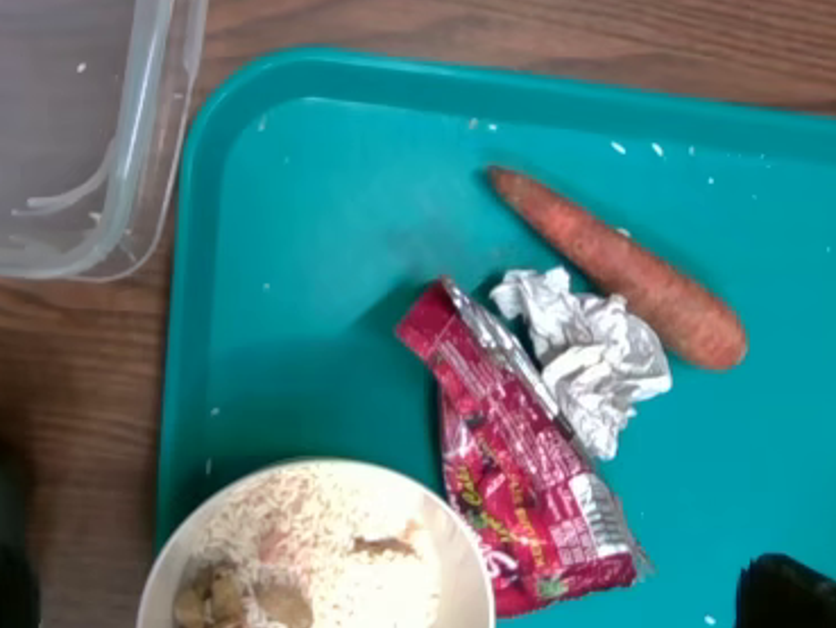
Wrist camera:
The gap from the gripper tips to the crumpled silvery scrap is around 18cm.
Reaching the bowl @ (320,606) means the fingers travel 2cm to the left, 14cm down and 12cm forward.
